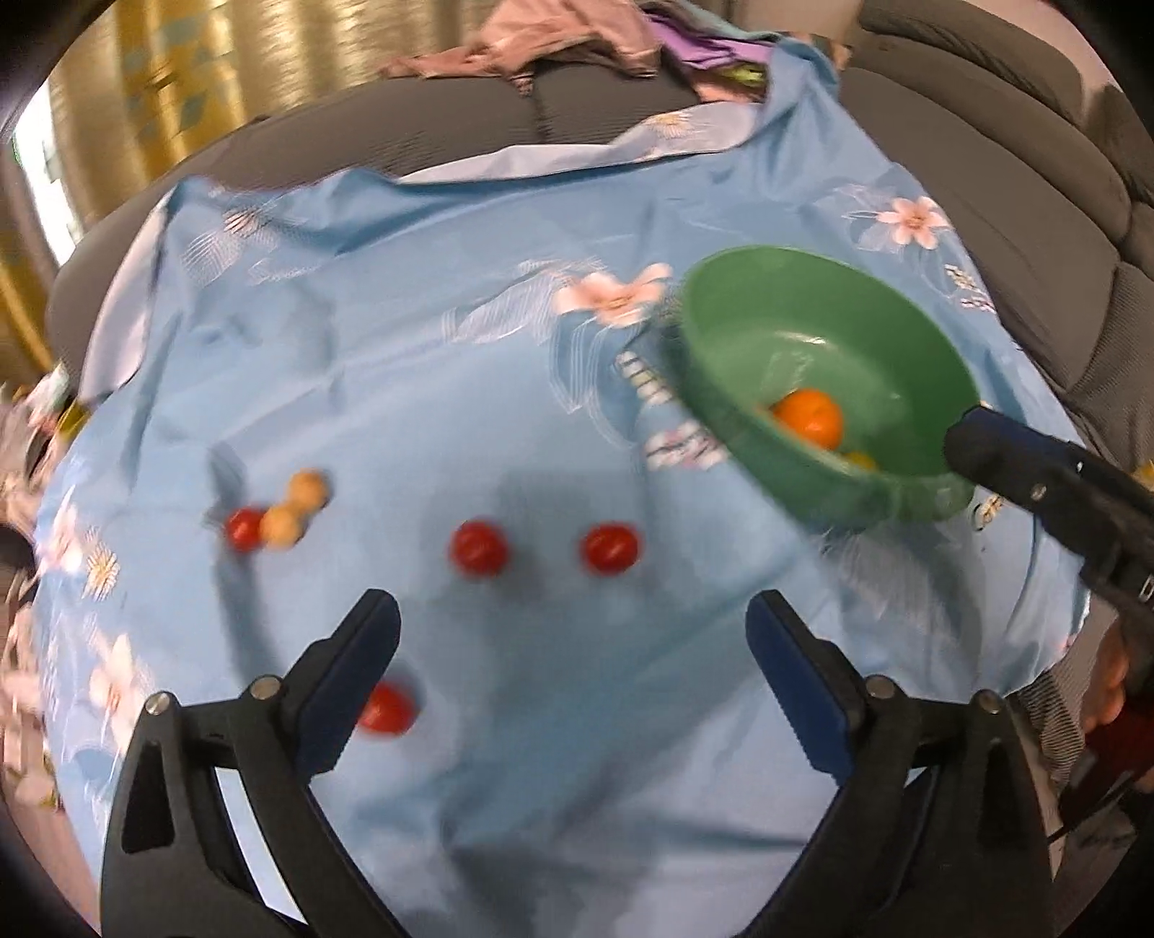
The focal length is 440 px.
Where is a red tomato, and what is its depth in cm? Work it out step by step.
Pixel: (611, 548)
Edges: (581, 549), (640, 549)
Apparent span = 640 - 581 = 59 px
True span ≈ 2.9 cm
Depth = focal length * true span / apparent span = 440 * 2.9 / 59 = 21.6 cm
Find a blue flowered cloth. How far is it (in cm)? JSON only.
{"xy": [598, 770], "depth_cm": 13.8}
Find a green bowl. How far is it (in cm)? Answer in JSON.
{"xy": [771, 320], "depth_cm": 30.1}
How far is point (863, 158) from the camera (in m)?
0.476
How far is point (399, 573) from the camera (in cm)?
22.0
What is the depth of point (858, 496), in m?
0.173
